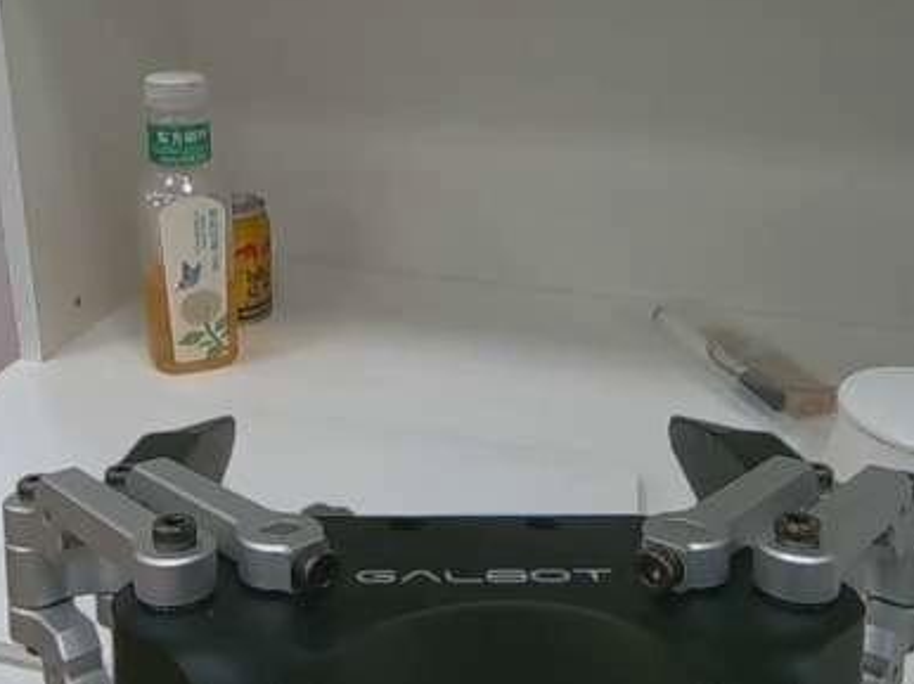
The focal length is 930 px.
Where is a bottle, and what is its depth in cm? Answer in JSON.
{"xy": [190, 242], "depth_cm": 61.2}
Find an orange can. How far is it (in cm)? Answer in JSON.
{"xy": [252, 226], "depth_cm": 69.7}
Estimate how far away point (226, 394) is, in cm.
61.6
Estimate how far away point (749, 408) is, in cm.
60.9
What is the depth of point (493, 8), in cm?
73.5
